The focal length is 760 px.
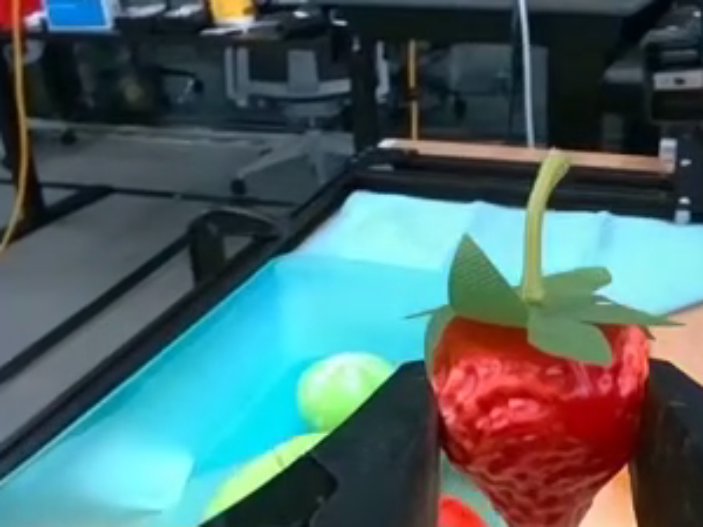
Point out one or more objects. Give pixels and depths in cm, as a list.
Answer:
- red toy strawberry (537,411): 8.8 cm

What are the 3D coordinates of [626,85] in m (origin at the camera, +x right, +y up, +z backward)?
(0.344, 0.223, -0.906)

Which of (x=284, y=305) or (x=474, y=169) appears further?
(x=474, y=169)

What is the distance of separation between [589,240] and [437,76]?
9.300ft

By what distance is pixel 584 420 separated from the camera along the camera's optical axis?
0.088m

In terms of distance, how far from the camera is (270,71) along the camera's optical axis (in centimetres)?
294.4

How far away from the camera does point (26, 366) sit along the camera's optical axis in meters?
2.076

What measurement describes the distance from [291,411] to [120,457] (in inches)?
3.90

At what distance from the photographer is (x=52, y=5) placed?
2161mm

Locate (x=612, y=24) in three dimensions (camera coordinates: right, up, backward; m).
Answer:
(0.325, 0.298, -0.906)

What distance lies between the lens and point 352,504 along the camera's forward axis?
66 millimetres

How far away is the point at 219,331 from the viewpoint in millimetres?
423

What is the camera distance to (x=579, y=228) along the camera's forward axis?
24.68 inches

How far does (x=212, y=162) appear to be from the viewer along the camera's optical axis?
352.3 centimetres

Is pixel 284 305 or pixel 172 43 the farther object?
pixel 172 43

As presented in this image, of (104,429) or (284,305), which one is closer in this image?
(104,429)

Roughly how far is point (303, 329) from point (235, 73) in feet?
8.700

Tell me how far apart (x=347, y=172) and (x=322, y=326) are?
317mm
